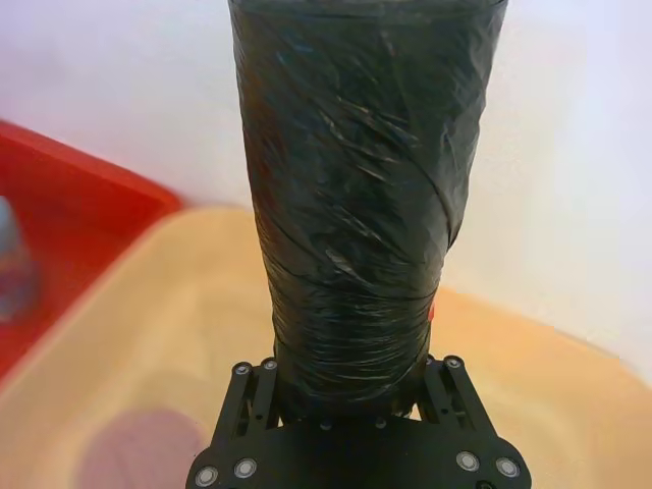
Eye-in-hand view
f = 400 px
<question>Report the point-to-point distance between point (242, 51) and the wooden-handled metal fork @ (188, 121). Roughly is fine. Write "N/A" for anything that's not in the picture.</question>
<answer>N/A</answer>
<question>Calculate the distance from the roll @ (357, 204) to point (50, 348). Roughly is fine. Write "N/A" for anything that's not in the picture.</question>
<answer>0.18 metres</answer>
